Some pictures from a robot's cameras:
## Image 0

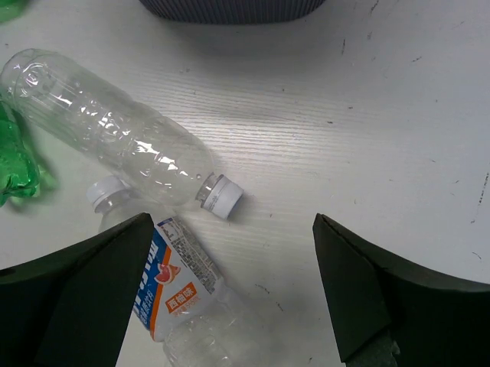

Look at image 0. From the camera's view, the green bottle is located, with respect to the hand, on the left.
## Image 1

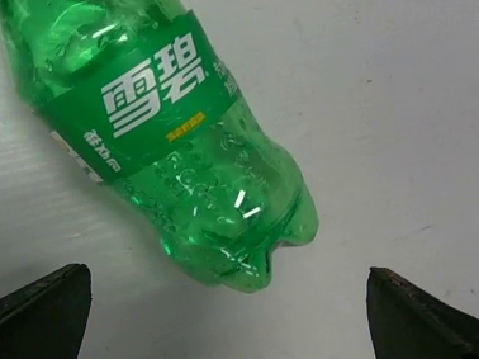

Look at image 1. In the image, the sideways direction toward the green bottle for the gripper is left.
